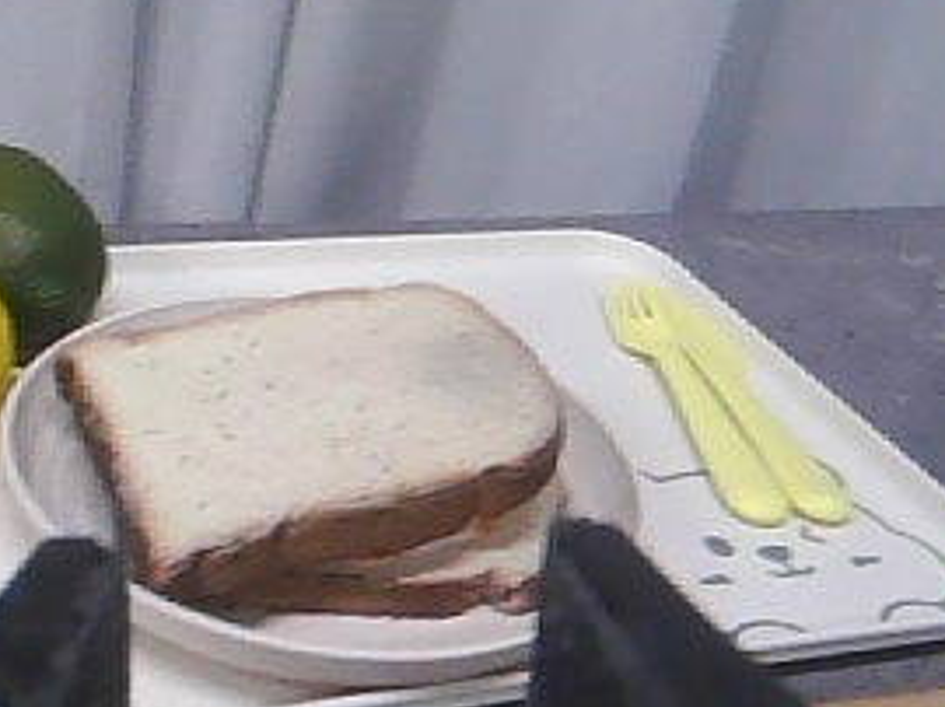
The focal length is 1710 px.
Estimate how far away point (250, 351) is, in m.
0.52
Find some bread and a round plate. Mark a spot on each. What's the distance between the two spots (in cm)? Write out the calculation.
Bread: at (278, 439), depth: about 48.8 cm
Round plate: at (334, 649), depth: about 43.9 cm
Offset across the image: about 5.0 cm
Depth offset = 48.8 - 43.9 = 4.9 cm
Distance = sqrt(offset across the image^2 + depth offset^2) = sqrt(5.0^2 + 4.9^2) = 7.0 cm
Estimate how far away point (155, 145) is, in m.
0.72
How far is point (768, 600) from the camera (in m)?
0.53
